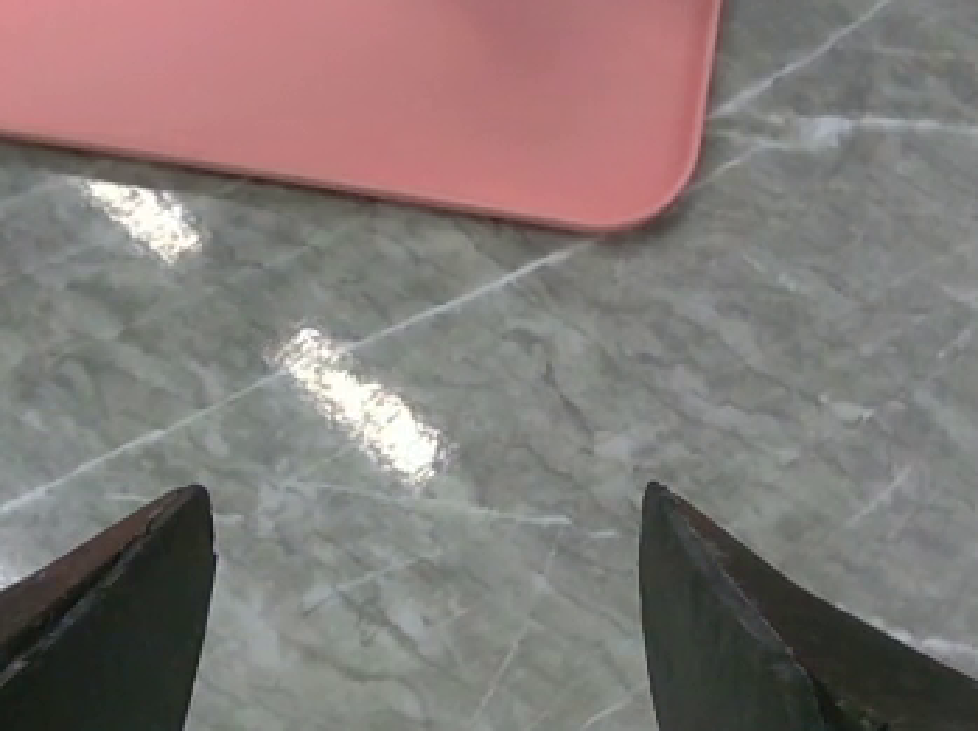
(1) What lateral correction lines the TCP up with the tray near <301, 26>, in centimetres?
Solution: 5.6 centimeters to the left
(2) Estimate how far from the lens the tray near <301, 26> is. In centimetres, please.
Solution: 41.0 centimeters
